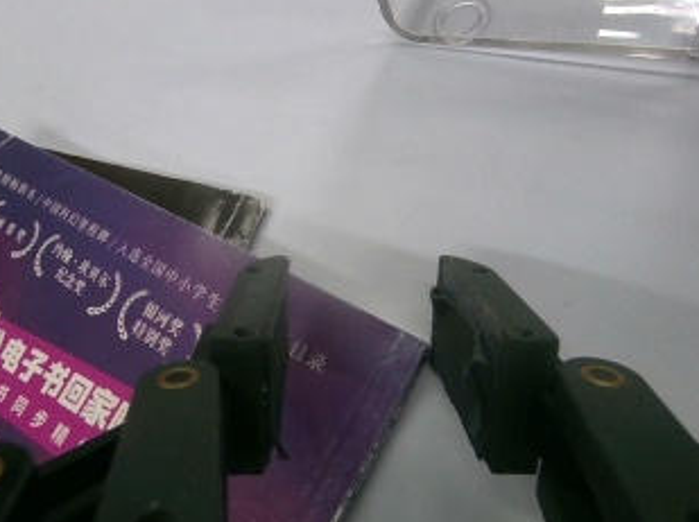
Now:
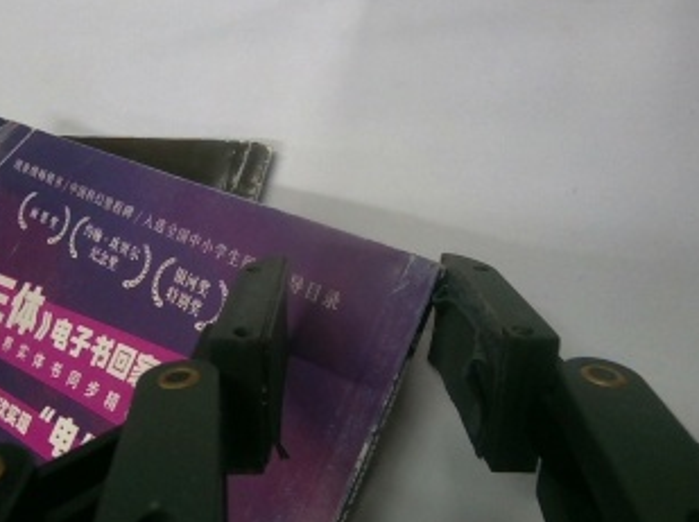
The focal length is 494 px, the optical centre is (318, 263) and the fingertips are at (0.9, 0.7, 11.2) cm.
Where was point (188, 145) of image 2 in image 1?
[178, 185]
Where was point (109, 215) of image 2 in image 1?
[82, 237]
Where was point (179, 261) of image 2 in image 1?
[152, 294]
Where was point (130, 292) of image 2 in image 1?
[93, 320]
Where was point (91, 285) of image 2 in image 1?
[53, 307]
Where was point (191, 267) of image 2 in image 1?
[163, 303]
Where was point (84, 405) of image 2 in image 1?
[28, 436]
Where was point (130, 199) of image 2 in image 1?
[106, 224]
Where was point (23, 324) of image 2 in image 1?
out of view
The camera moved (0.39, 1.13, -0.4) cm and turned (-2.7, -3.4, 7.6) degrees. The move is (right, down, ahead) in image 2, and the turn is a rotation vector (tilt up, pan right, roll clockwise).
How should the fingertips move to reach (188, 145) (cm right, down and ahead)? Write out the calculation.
Match in image 1: (178, 185)
Lens distortion: small
With the camera's turn undone = (178, 185) rotated by (2.7, 3.4, -7.6) degrees = (198, 180)
Parallax in y = 180 - 145 = 35 px
Pixels from centre = 180 - 263 = -83 px
Depth = (focal length × move down - pixels from centre × move ahead) / parallax = (494 × 1.13 - (-83) × (-0.4)) / 35 = (558.22 - 33.2) / 35 = 525.02 / 35 = 15.0 cm
Right of the camera = (x - centre x) × depth / focal length = (188 - 318) × 15.0 / 494 = -3.9 cm
Down from the camera = (y - centre y) × depth / focal length = (145 - 263) × 15.0 / 494 = -3.6 cm
Offset = (right, down, depth) - fingertips = (-3.9, -3.6, 15.0) - (0.9, 0.7, 11.2) = (-4.8, -4.3, 3.8) cm
Would the fingertips close on that exact spot? no
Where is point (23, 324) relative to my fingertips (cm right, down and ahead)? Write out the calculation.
Match in image 1: out of view, so can't triangulate
Estimated depth ≈ 15.8 cm
Right of the camera = (x - centre x) × depth / focal length = (23 - 318) × 15.8 / 494 = -9.4 cm
Down from the camera = (y - centre y) × depth / focal length = (324 - 263) × 15.8 / 494 = 2.0 cm
Offset = (right, down, depth) - fingertips = (-9.4, 2.0, 15.8) - (0.9, 0.7, 11.2) = (-10.3, 1.3, 4.6) cm
Would the fingertips close on that exact spot? no
